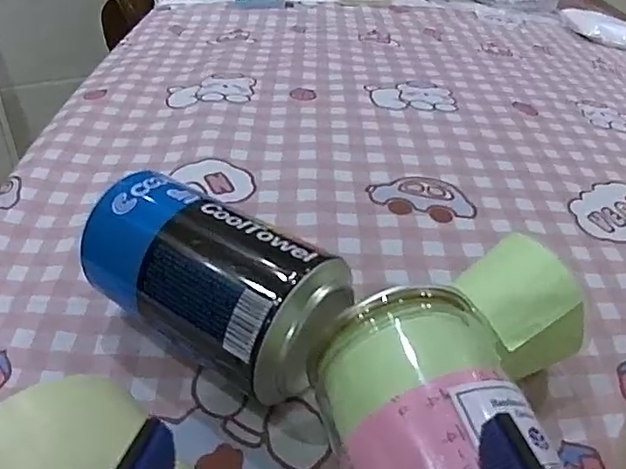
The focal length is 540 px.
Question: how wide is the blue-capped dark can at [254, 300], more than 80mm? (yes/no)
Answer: No.

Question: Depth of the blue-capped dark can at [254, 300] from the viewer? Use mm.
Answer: Roughly 188mm.

